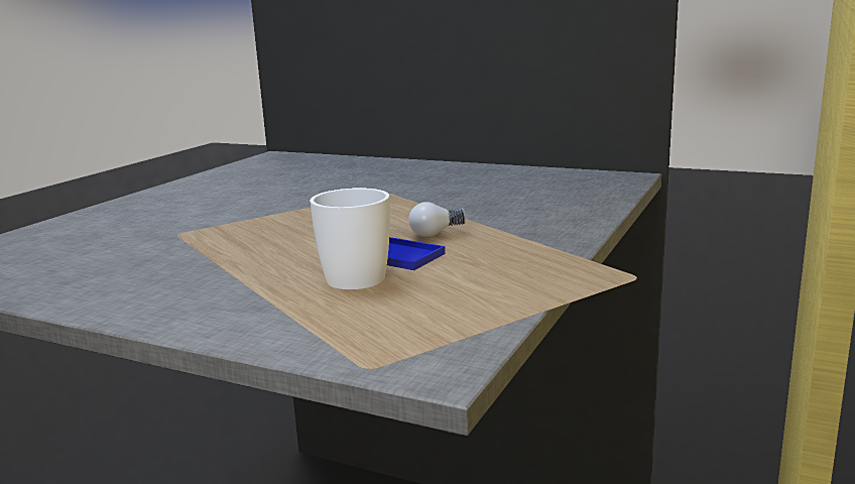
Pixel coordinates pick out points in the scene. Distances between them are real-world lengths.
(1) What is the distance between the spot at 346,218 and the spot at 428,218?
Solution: 229 millimeters
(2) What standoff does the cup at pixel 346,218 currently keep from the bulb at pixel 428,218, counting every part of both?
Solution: 126 millimeters
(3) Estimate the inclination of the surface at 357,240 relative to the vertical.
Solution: 4°
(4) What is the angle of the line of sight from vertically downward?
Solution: 72°
